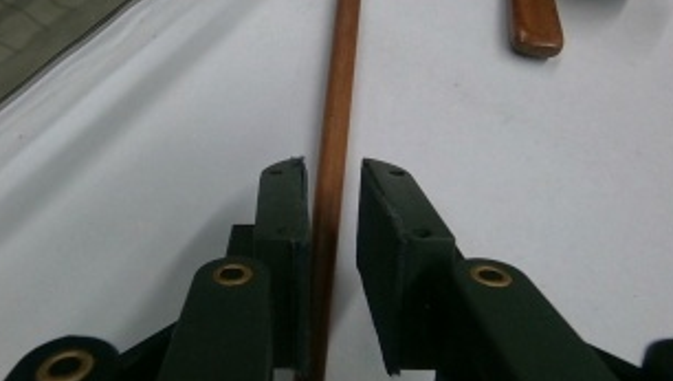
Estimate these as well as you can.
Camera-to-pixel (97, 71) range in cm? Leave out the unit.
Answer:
13.4
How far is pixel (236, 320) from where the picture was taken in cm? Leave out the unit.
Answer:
6.0
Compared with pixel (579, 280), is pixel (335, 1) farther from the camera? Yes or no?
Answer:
Yes.
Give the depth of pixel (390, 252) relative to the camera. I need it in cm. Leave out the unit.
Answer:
7.9
